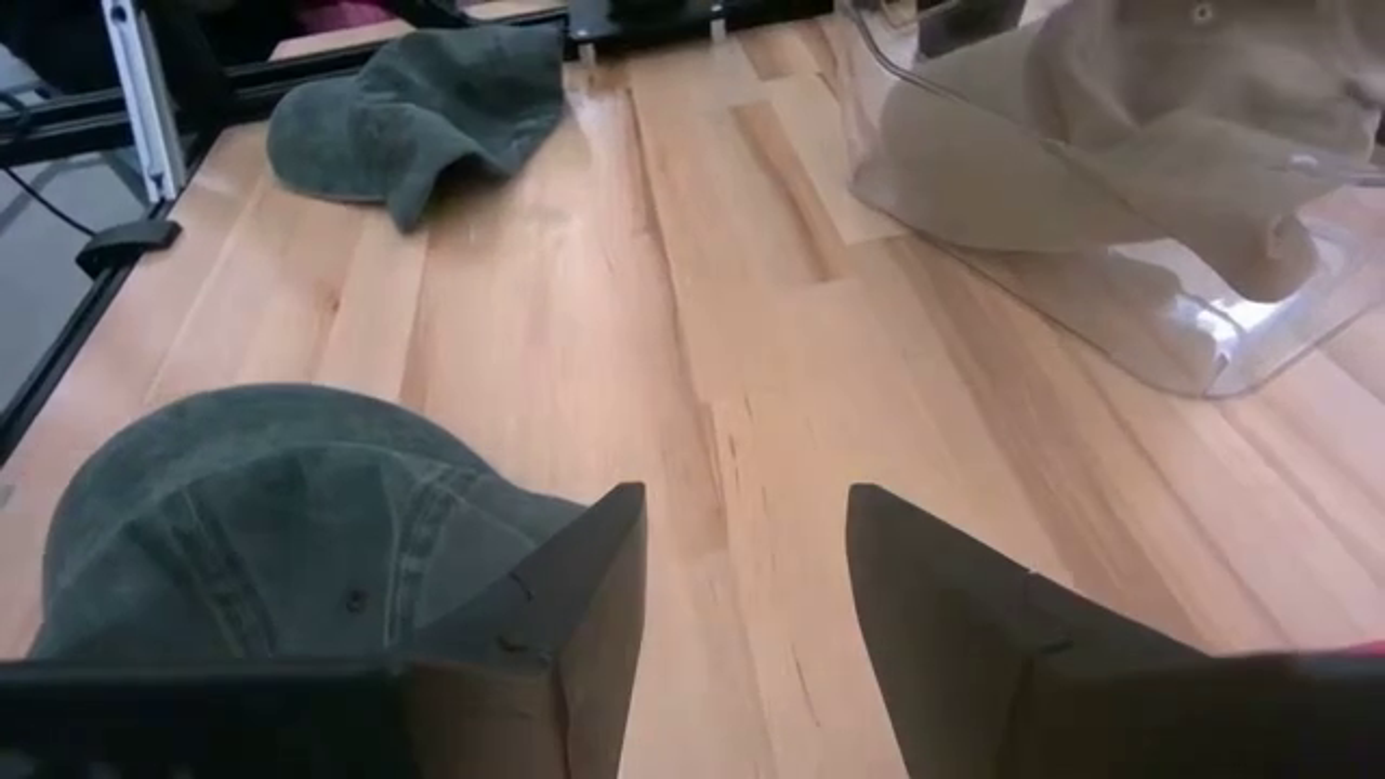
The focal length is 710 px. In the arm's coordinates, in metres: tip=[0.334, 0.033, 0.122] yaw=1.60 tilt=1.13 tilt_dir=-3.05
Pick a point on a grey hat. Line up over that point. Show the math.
Grey hat: pixel (449, 104)
Going straight down, the gripper lands at: (785, 773)
Error right in the image ~ -0.177 m
Error up in the image ~ 0.385 m
Image right, in the arm's axes = (cos(yaw), sin(yaw)) = (cos(1.60), sin(1.60)) = (-0.029, 1.000)
Image up, in the arm's axes = (-sin(yaw), cos(yaw)) = (-1.000, -0.029)
Move = error right * image right + error up * image up = -0.177 * (-0.029, 1.000) + 0.385 * (-1.000, -0.029) = (-0.380, -0.188) m
Goal = tip + move = (0.334, 0.033) + (-0.380, -0.188) = (-0.046, -0.155) m
Length of the move = sqrt((-0.380)**2 + (-0.188)**2) = 0.424 m
Already lined up (within 0.02 m)? 0.424 >= 0.02, so no
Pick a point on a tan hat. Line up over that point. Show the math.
Tan hat: pixel (1152, 120)
Going straight down, the gripper lands at: (785, 773)
Error right in the image ~ 0.153 m
Error up in the image ~ 0.185 m
Image right, in the arm's axes = (cos(yaw), sin(yaw)) = (cos(1.60), sin(1.60)) = (-0.029, 1.000)
Image up, in the arm's axes = (-sin(yaw), cos(yaw)) = (-1.000, -0.029)
Move = error right * image right + error up * image up = 0.153 * (-0.029, 1.000) + 0.185 * (-1.000, -0.029) = (-0.189, 0.148) m
Goal = tip + move = (0.334, 0.033) + (-0.189, 0.148) = (0.145, 0.181) m
Length of the move = sqrt((-0.189)**2 + 0.148**2) = 0.240 m
Already lined up (within 0.02 m)? 0.240 >= 0.02, so no
